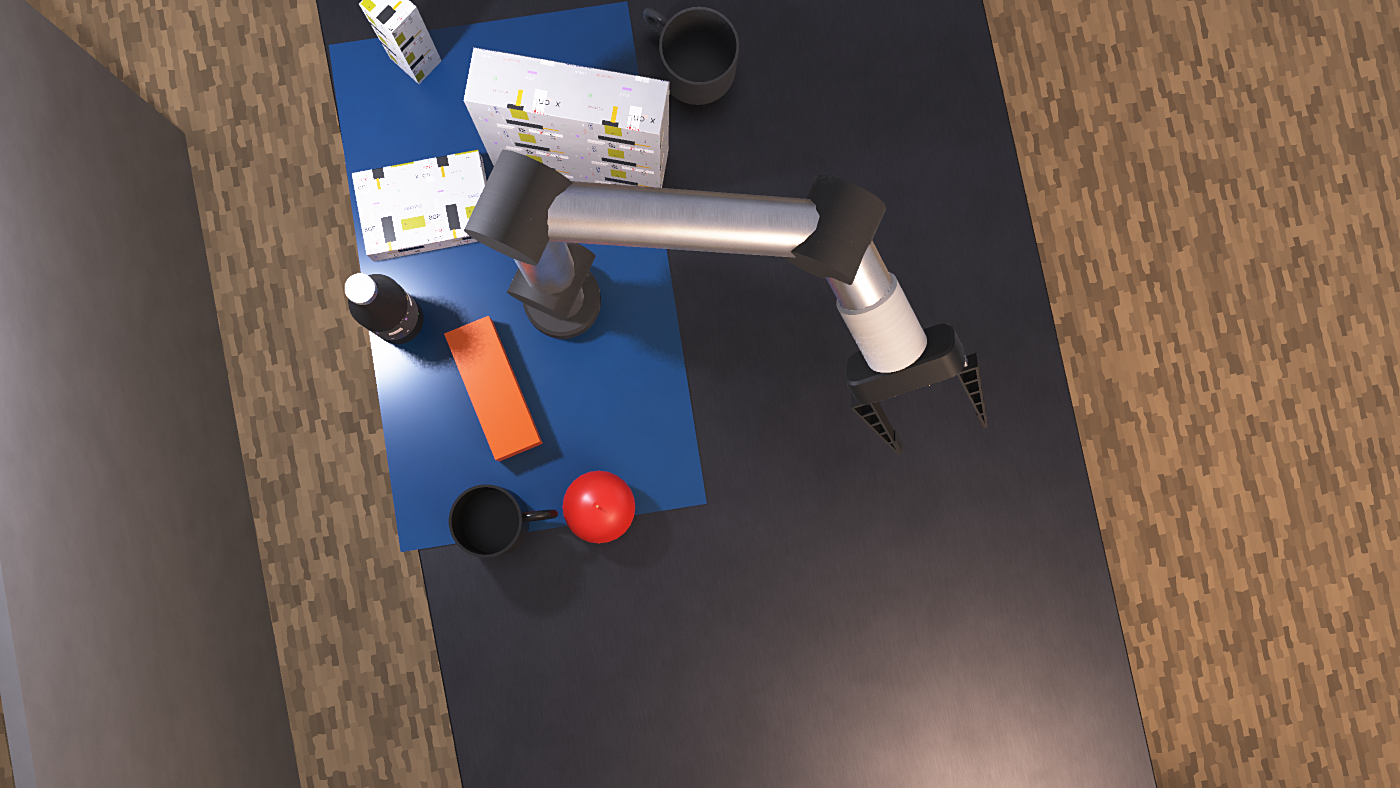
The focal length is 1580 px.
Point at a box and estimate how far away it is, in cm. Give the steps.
Pixel: (418, 204)
Opposite edges: (415, 161), (432, 249)
Size in the image = √((432 - 415)² + (249 - 161)²) = 90 px
True size ≈ 10.4 cm
Depth = focal length · true size / size in the image = 1580 · 10.4 / 90 = 182.6 cm
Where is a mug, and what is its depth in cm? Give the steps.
Pixel: (491, 520)
Opposite edges: (484, 557), (512, 492)
Size in the image = √((512 - 484)² + (557 - 492)²) = 71 px
True size ≈ 8.1 cm
Depth = focal length · true size / size in the image = 1580 · 8.1 / 71 = 180.3 cm
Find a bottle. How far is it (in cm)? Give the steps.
Pixel: (384, 307)
Opposite edges: (364, 326), (401, 287)
Size in the image = √((401 - 364)² + (326 - 287)²) = 54 px
True size ≈ 5.7 cm
Depth = focal length · true size / size in the image = 1580 · 5.7 / 54 = 166.8 cm
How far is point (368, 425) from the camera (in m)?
2.529
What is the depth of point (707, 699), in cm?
180.6
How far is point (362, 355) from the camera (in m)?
2.538
